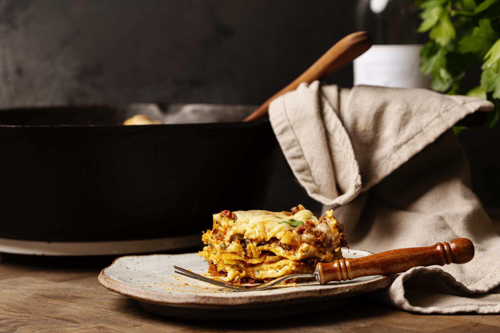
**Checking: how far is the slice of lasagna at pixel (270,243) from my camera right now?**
Roughly 57.1 cm

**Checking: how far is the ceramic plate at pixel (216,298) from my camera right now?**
Roughly 51.6 cm

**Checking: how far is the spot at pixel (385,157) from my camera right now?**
Roughly 69.4 cm

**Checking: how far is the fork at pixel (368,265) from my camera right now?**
Roughly 54.8 cm

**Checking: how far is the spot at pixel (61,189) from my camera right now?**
Roughly 67.5 cm

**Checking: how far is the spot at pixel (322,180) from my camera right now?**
Roughly 68.8 cm

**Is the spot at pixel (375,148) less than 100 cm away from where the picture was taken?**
Yep

